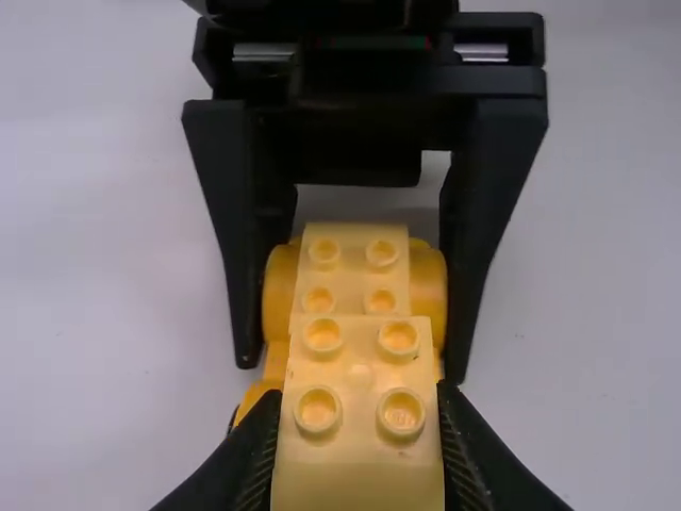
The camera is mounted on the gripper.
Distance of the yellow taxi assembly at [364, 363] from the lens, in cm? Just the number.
9.3
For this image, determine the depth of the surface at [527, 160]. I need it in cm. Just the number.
10.5
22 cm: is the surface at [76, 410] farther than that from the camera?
no
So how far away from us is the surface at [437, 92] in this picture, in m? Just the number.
0.104
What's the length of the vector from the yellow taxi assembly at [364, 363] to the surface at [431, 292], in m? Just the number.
0.035
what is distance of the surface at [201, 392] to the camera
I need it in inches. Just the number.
5.5
